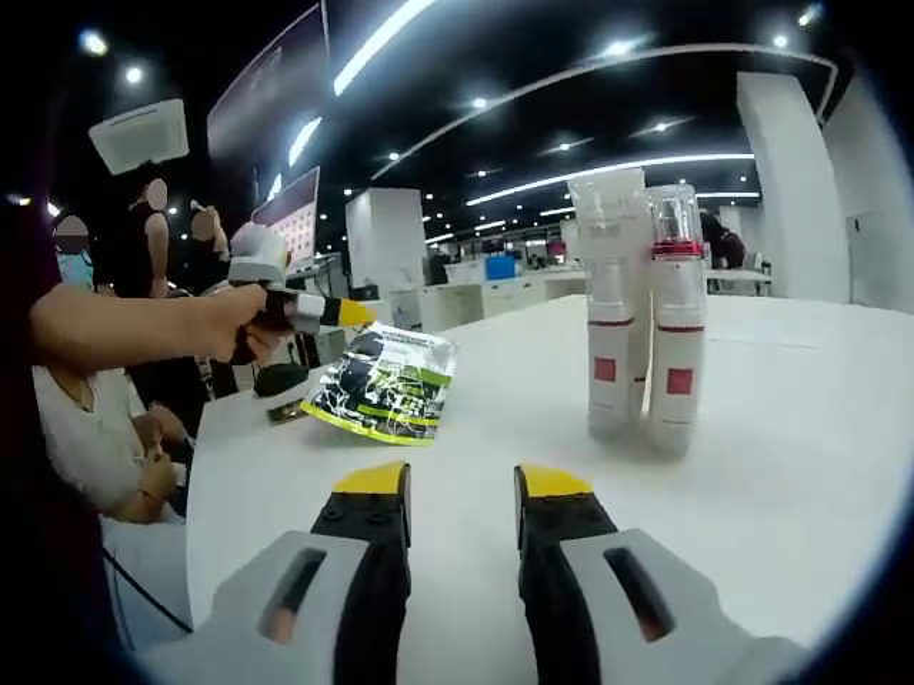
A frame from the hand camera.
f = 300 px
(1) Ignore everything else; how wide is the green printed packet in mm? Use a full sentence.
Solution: A grasp on the green printed packet requires a jaw opening of about 107 mm.
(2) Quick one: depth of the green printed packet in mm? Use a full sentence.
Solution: The distance between the lens and the green printed packet is 249 mm.
